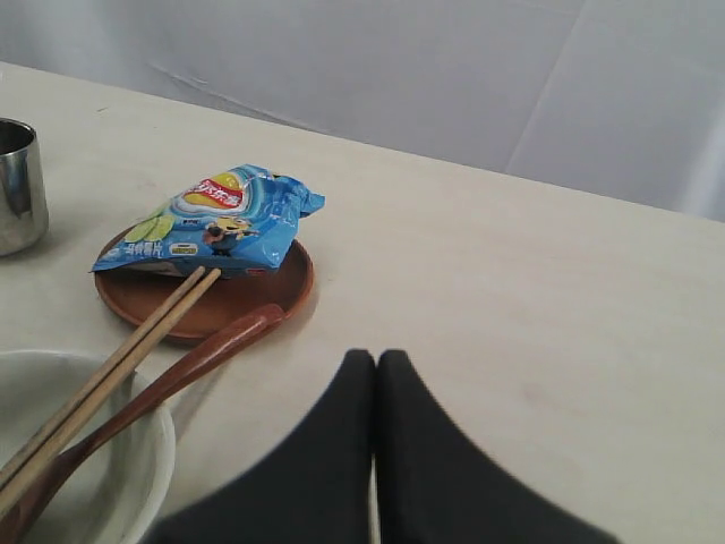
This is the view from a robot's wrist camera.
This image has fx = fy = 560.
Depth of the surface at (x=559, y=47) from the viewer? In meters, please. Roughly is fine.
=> Around 0.82 m.
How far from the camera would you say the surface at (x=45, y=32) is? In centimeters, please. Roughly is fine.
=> Around 99 cm.
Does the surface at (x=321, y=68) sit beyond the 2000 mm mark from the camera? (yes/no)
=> No.
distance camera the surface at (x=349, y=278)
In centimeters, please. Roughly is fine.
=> Around 45 cm.
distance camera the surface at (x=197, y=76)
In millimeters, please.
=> Around 1025 mm.
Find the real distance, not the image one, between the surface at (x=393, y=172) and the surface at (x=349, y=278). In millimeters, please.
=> Around 224 mm.
